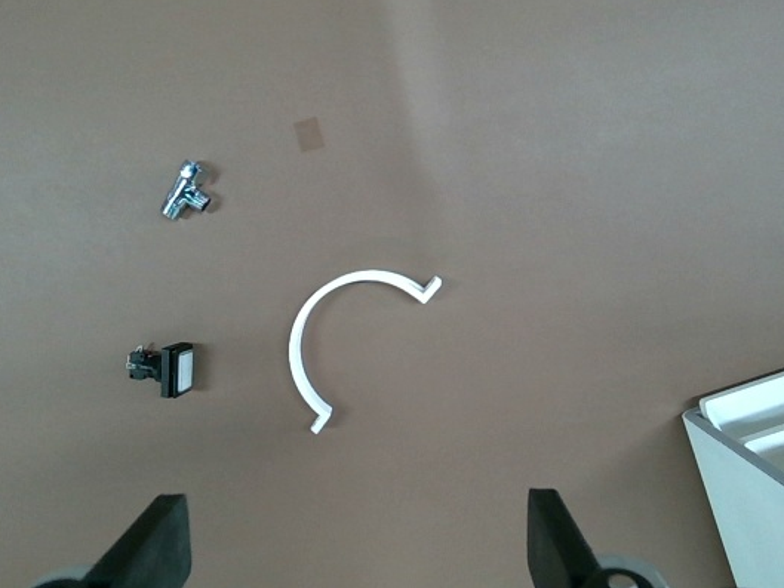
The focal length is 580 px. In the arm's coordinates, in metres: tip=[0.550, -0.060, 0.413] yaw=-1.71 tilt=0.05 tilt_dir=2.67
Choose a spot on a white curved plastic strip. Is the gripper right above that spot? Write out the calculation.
White curved plastic strip: at (420, 294)
Spot straight below the gripper: (393, 292)
Error right in the picture ≈ 0.026 m
Error up in the picture ≈ 0.001 m
Picture right, in the arm's axes = (cos(yaw), sin(yaw)) = (cos(-1.71), sin(-1.71)) = (-0.139, -0.990)
Picture up, in the arm's axes = (-sin(yaw), cos(yaw)) = (0.990, -0.139)
Move = error right · picture right + error up · picture up = 0.026 · (-0.139, -0.990) + 0.001 · (0.990, -0.139) = (-0.003, -0.026) m
Goal = tip + move = (0.550, -0.060) + (-0.003, -0.026) = (0.547, -0.086) m
Length of the move = √((-0.003)² + (-0.026)²) = 0.026 m
Lined up (within 0.02 m)? 0.026 ≥ 0.02, so no
